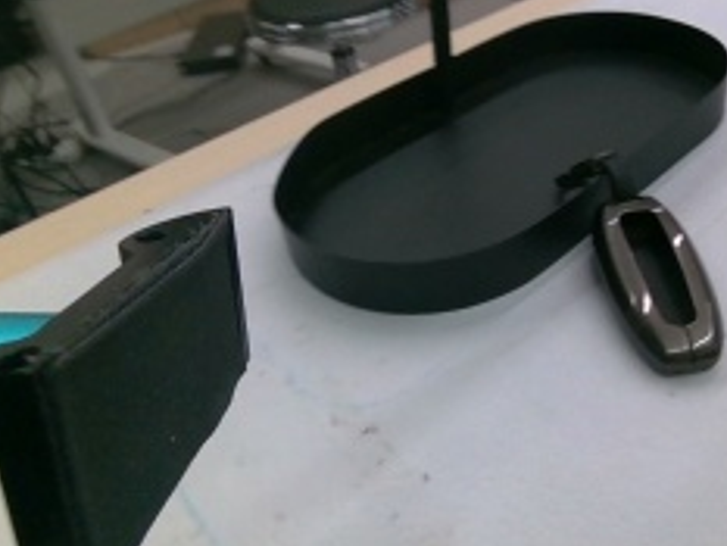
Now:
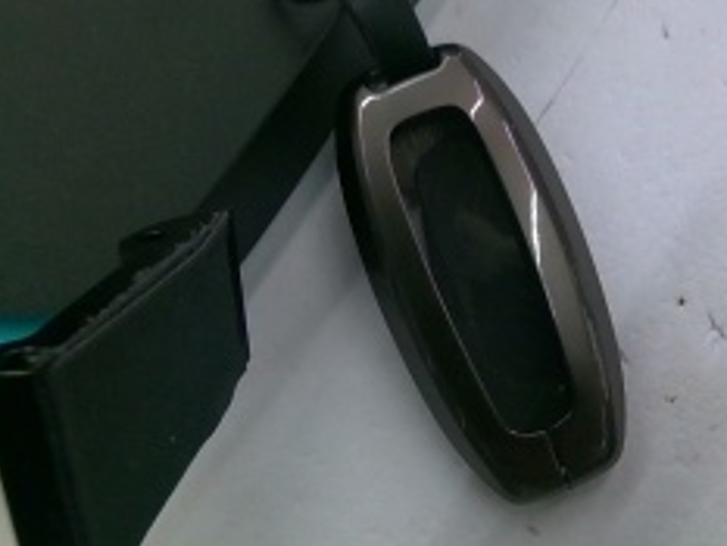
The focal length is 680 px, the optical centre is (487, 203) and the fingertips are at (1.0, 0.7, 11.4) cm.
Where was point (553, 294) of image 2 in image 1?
[688, 277]
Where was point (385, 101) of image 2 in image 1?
[618, 207]
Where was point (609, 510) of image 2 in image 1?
[715, 392]
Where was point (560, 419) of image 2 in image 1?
[689, 323]
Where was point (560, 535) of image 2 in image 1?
[686, 399]
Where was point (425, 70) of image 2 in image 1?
[637, 199]
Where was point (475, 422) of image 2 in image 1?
[644, 325]
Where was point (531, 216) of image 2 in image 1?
[679, 247]
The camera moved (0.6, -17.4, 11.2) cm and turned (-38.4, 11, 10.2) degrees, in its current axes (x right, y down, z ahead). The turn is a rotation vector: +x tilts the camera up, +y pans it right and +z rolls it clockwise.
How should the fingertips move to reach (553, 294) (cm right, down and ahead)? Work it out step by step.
Match in image 1: (688, 277)
Lens distortion: small
Without the rotation = (688, 277) rotated by (38.4, -11, -10.2) degrees = (537, -250)
Disparity in y = -250 - 294 = -544 px
Pixels from centre = -250 - 203 = -453 px
Depth = (focal length × move down - pixels from centre × move ahead) / disparity = (680 × (-17.4) - (-453) × 11.2) / (-544) = (-11832 - (-5073.6)) / (-544) = -6758.4 / (-544) = 12.4 cm
Right of the camera = (x - centre x) × depth / focal length = (553 - 487) × 12.4 / 680 = 1.2 cm
Down from the camera = (y - centre y) × depth / focal length = (294 - 203) × 12.4 / 680 = 1.7 cm
From the fingertips = (right, down, depth) - fingertips = (1.2, 1.7, 12.4) - (1.0, 0.7, 11.4) = (0.2, 1.0, 1.0) cm
Is that point where the fingertips would close? maybe
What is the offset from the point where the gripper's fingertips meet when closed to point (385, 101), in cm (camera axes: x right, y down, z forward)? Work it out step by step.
Match in image 1: (618, 207)
Lens distortion: small
Without the rotation = (618, 207) rotated by (38.4, -11, -10.2) degrees = (448, -342)
Disparity in y = -342 - 101 = -443 px
Pixels from centre = -342 - 203 = -545 px
Depth = (focal length × move down - pixels from centre × move ahead) / disparity = (680 × (-17.4) - (-545) × 11.2) / (-443) = (-11832 - (-6104)) / (-443) = -5728 / (-443) = 12.9 cm
Right of the camera = (x - centre x) × depth / focal length = (385 - 487) × 12.9 / 680 = -1.9 cm
Down from the camera = (y - centre y) × depth / focal length = (101 - 203) × 12.9 / 680 = -1.9 cm
From the fingertips = (right, down, depth) - fingertips = (-1.9, -1.9, 12.9) - (1.0, 0.7, 11.4) = (-2.9, -2.6, 1.5) cm
Is that point where the fingertips would close? no
